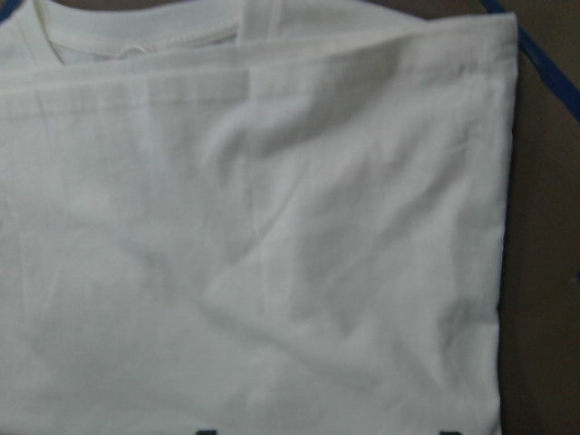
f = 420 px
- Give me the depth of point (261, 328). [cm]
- 29.3 cm.
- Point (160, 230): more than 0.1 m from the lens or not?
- Yes.
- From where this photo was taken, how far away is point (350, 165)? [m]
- 0.263 m, roughly.
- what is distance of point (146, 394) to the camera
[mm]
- It's roughly 327 mm from the lens.
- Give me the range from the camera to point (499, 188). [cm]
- 24.2 cm.
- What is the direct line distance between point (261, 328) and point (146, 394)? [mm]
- They're about 115 mm apart.
